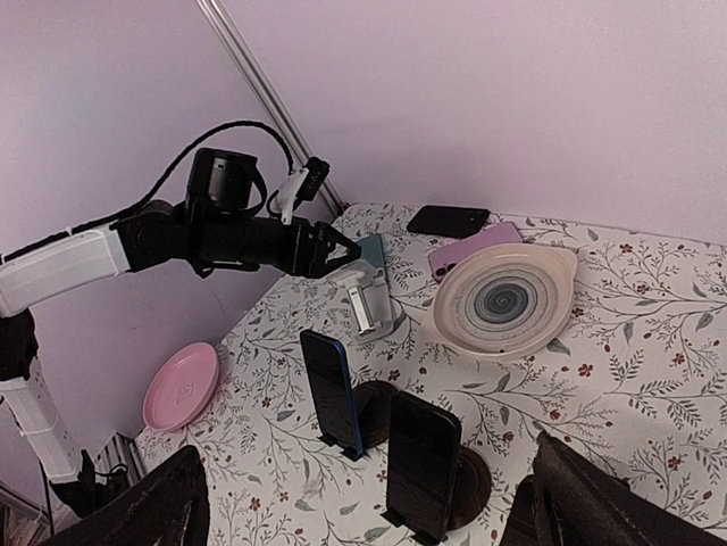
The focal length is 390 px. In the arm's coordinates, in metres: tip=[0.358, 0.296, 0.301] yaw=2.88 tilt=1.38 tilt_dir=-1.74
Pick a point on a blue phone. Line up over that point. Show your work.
Blue phone: at (324, 353)
Spot straight below the gripper: below the picture
Offset right in the picture ≈ -0.127 m
Offset up in the picture ≈ 0.214 m
Picture right, in the arm's axes = (cos(yaw), sin(yaw)) = (cos(2.88), sin(2.88)) = (-0.966, 0.259)
Picture up, in the arm's axes = (-sin(yaw), cos(yaw)) = (-0.259, -0.966)
Move = offset right × picture right + offset up × picture up = -0.127 × (-0.966, 0.259) + 0.214 × (-0.259, -0.966) = (0.067, -0.240) m
Target = tip + move = (0.358, 0.296) + (0.067, -0.240) = (0.425, 0.056) m
Length of the move = √(0.067² + (-0.240)²) = 0.249 m
Lined up before moving (within 0.02 m)? 0.249 ≥ 0.02, so no
